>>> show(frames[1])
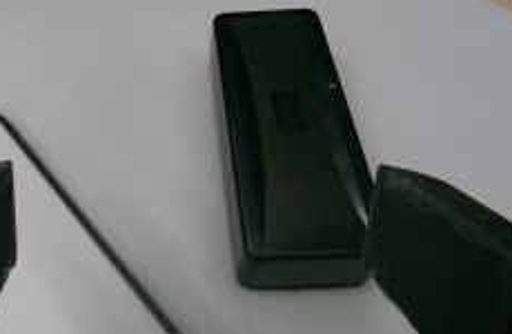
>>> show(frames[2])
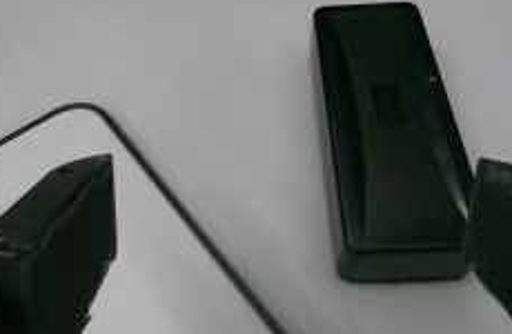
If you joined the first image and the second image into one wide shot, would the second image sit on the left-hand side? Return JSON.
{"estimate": "yes"}
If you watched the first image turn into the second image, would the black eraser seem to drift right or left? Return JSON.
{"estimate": "right"}
